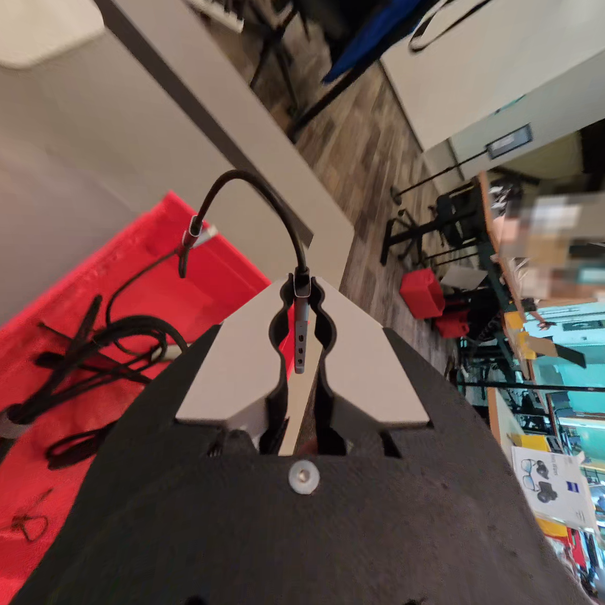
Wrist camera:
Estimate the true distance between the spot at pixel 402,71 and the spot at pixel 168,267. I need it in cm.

Roughly 458.2 cm in a straight line.

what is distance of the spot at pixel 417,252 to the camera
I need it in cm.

Approximately 312.6 cm.

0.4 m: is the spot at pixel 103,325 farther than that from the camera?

Nope

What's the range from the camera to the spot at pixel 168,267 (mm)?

The depth is 317 mm.

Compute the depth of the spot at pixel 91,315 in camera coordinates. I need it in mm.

It's 185 mm away.

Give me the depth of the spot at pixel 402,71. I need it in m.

The camera is 3.395 m from the spot at pixel 402,71.

